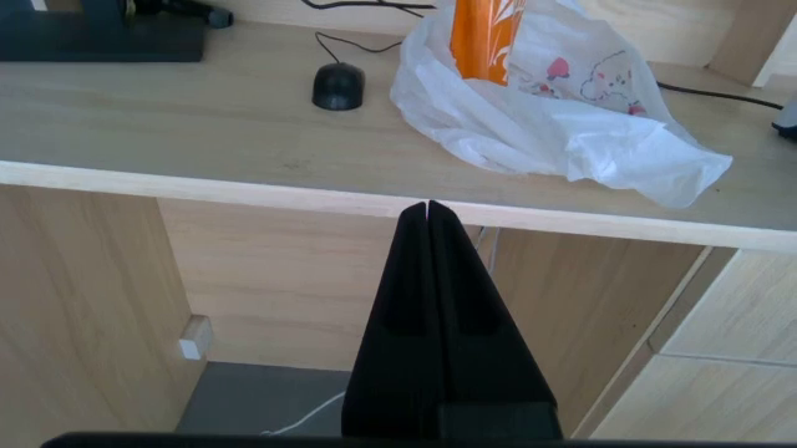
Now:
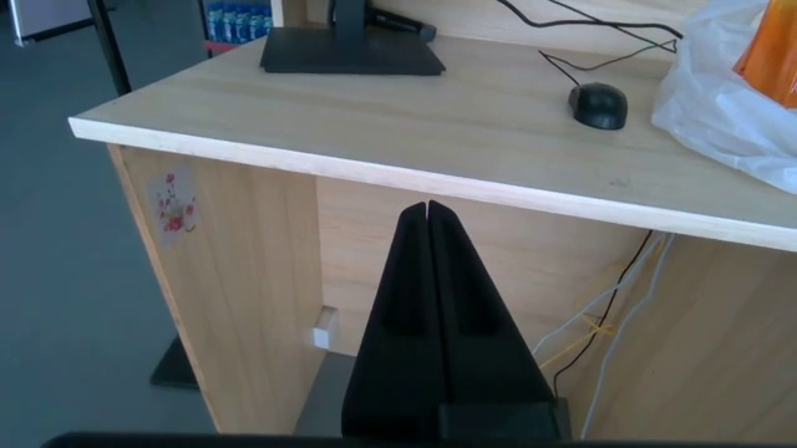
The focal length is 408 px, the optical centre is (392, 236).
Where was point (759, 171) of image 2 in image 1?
[448, 142]
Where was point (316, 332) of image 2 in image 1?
[183, 344]
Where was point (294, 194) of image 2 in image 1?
[112, 199]
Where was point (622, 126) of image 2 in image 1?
[356, 105]
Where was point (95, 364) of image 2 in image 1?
out of view
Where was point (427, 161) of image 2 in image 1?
[84, 150]
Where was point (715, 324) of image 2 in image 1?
[531, 299]
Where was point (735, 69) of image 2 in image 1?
[448, 44]
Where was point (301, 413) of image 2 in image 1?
[176, 430]
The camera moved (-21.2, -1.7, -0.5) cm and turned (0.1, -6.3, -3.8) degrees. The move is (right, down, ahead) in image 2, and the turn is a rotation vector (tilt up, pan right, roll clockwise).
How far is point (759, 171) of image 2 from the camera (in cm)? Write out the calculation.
Match in image 1: (448, 142)
Lens distortion: too large to triangulate
Depth: about 32.0 cm
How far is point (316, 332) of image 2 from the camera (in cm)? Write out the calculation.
Match in image 1: (183, 344)
Lens distortion: small
With the camera's turn undone = (183, 344) rotated by (-0.1, 6.3, 3.8) degrees = (230, 328)
Parallax in x = 230 - 316 = -86 px
Pixels from centre = 230 - 392 = -162 px
Depth = (focal length * move right - pixels from centre * move ahead) / parallax = (408 * (-21.2) - (-162) * (-0.5)) / (-86) = (-8649.6 - 81) / (-86) = -8730.6 / (-86) = 101.5 cm
